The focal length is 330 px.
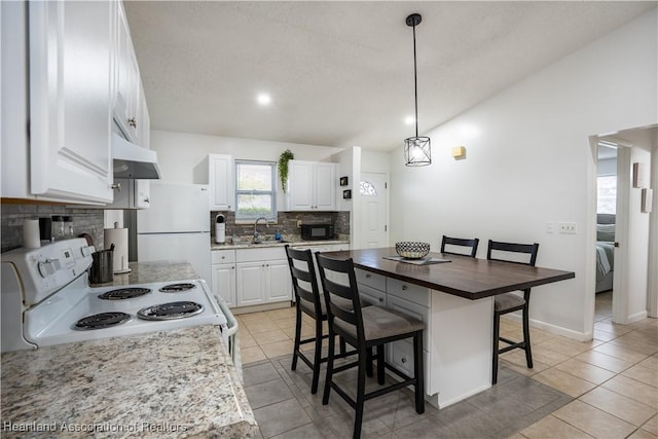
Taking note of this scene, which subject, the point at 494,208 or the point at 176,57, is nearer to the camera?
the point at 176,57

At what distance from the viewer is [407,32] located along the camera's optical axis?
2.80m

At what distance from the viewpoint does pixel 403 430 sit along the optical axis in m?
1.92

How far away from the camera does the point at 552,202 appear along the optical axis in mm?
3406

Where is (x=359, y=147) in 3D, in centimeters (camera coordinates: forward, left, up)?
(482, -45, 107)

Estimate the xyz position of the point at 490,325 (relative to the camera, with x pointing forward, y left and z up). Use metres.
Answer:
(2.33, -1.16, -0.76)

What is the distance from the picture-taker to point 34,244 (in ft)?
3.62

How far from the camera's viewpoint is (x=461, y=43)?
3.00 metres

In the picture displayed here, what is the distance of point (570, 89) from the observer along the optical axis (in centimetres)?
326

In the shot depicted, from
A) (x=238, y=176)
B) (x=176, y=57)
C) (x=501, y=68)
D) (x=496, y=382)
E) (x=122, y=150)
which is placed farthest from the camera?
(x=238, y=176)

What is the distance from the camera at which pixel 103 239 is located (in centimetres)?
238

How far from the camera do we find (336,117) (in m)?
4.27

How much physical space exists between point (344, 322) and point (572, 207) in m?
2.71

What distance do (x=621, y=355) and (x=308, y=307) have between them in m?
2.83

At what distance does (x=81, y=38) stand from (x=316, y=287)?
188 cm

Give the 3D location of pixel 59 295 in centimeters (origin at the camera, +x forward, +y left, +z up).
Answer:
(125, 104, -29)

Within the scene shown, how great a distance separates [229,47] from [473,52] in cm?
228

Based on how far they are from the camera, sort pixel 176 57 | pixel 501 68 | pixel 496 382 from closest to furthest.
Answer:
1. pixel 496 382
2. pixel 176 57
3. pixel 501 68

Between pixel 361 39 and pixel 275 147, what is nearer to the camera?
pixel 361 39

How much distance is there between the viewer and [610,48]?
9.72 ft

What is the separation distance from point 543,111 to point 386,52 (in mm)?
1851

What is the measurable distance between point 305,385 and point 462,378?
1.11 meters

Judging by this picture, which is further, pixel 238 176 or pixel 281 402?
pixel 238 176
